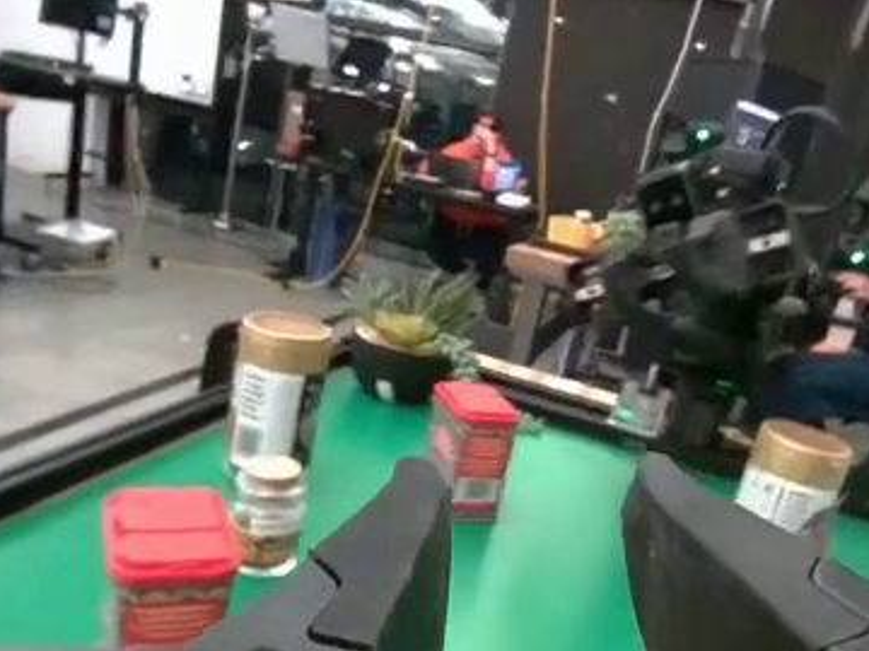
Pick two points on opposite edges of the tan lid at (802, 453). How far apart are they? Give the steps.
Real size ≈ 5.9 cm
Edge pixels: (757, 440), (849, 468)
Size in the image = √((849 - 757)² + (468 - 440)²) = 96 px
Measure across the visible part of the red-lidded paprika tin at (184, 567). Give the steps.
Real size ≈ 4.6 cm
Edge pixels: (107, 567), (237, 567)
Size in the image = 237 - 107 = 130 px
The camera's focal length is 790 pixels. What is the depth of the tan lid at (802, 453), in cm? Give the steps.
Distance from the camera = focal length × real size / size in the image = 790 × 5.9 / 96 = 48.6 cm
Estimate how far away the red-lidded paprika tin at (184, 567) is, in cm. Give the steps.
Distance from the camera = focal length × real size / size in the image = 790 × 4.6 / 130 = 28.0 cm
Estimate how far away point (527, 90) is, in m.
4.094
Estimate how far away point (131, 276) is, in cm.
463.6
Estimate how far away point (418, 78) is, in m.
4.387
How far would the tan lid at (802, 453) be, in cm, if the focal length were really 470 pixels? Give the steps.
Distance from the camera = focal length × real size / size in the image = 470 × 5.9 / 96 = 28.9 cm
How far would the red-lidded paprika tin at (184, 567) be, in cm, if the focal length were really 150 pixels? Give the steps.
Distance from the camera = focal length × real size / size in the image = 150 × 4.6 / 130 = 5.3 cm
